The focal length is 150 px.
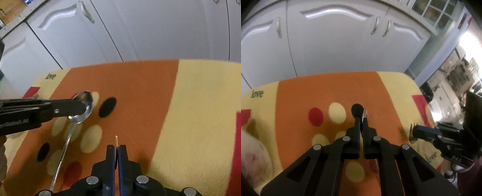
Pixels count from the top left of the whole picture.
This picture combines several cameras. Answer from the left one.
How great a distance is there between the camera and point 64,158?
19.0 centimetres

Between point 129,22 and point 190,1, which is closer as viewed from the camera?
point 190,1

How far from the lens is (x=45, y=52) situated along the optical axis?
0.817m

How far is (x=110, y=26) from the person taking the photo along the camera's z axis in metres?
0.549

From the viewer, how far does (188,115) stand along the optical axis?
163 millimetres

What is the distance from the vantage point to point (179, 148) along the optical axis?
0.142 meters

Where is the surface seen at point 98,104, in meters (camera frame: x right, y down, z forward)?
(-0.034, 0.010, 0.238)

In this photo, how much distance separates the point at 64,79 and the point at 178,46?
39.9 cm

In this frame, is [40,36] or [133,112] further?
[40,36]

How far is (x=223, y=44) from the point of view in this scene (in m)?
0.399

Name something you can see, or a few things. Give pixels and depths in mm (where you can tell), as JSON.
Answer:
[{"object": "spoon", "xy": [69, 135], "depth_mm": 216}, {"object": "gold fork", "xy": [116, 139]}]

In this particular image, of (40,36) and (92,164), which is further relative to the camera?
(40,36)

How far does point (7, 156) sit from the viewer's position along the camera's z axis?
251mm

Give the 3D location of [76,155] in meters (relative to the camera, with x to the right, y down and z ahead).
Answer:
(-0.058, 0.076, 0.186)

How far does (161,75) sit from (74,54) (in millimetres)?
657

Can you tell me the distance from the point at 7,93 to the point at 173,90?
30.6cm

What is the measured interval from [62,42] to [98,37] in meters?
0.229

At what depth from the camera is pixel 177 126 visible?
16.0cm
